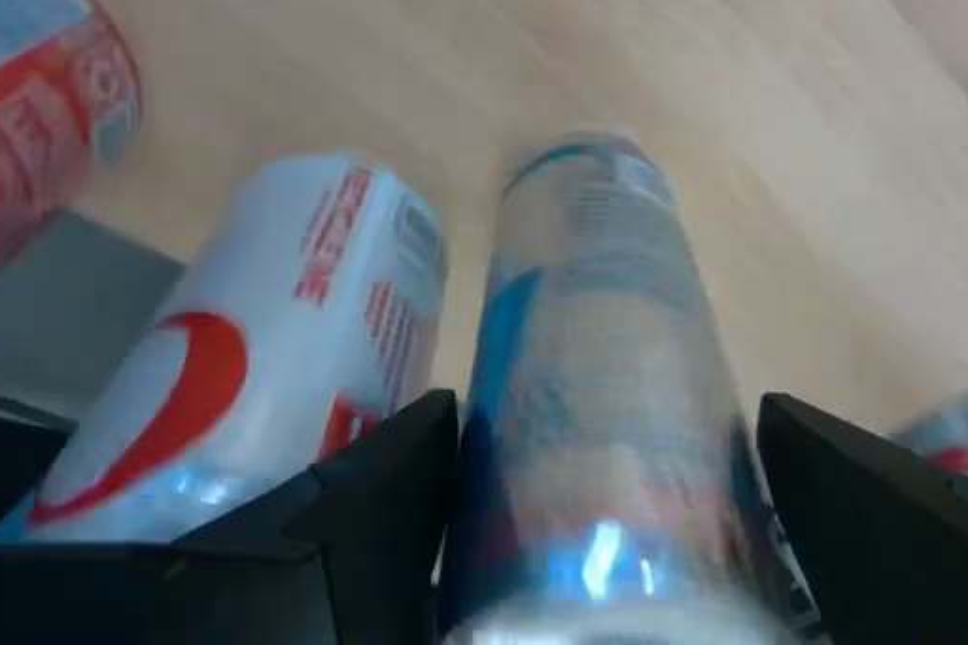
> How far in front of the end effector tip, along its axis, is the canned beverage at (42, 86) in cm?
3.4 cm.
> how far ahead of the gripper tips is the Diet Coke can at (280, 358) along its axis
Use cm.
1.0 cm along the approach axis.
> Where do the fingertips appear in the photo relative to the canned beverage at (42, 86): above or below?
The fingertips appear below the canned beverage at (42, 86) in the photo.
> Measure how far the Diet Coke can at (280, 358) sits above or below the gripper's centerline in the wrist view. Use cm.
Roughly 0.7 cm up.
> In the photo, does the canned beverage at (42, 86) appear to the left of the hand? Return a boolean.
true
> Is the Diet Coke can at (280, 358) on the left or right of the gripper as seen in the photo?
Easy: left.
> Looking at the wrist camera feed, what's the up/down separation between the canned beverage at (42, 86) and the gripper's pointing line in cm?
Moving 5.6 cm up aligns it.
